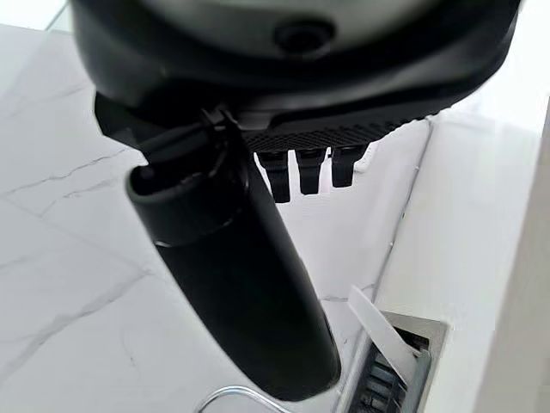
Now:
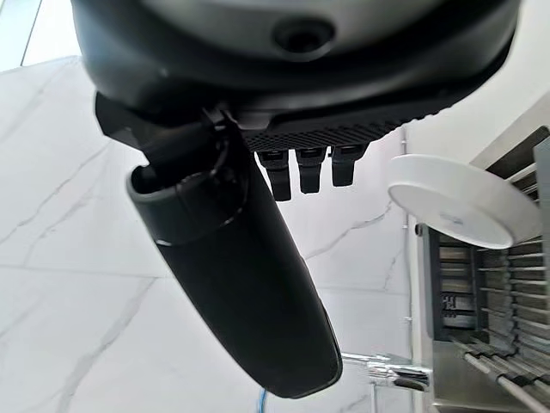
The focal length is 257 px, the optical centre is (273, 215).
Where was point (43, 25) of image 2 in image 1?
hidden
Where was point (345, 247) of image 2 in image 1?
hidden
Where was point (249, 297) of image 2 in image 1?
on the gripper
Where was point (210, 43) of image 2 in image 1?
on the gripper
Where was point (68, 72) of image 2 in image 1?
hidden
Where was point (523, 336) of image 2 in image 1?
out of view
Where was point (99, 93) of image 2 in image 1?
on the gripper
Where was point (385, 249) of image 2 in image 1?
hidden
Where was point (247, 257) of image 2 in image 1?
on the gripper
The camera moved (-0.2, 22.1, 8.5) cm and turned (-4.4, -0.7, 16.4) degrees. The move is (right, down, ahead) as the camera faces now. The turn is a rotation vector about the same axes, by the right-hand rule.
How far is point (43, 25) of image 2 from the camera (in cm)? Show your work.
Match in image 1: hidden, so can't triangulate
Depth ≈ 99.1 cm
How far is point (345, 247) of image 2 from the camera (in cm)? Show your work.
Match in image 1: hidden, so can't triangulate
Depth ≈ 63.5 cm
